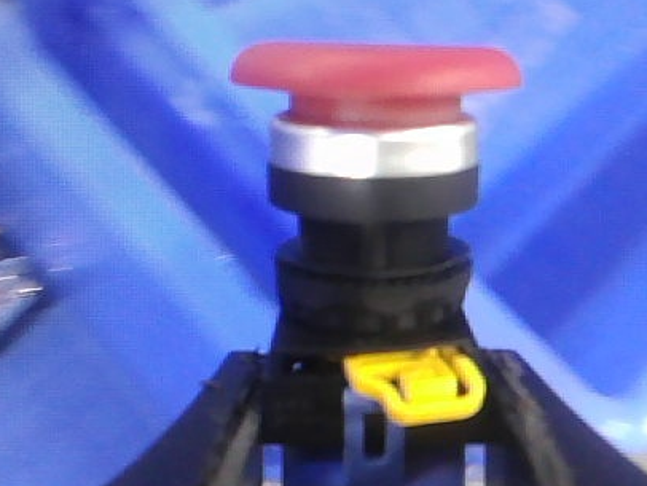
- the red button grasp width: 1 cm
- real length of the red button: 4 cm
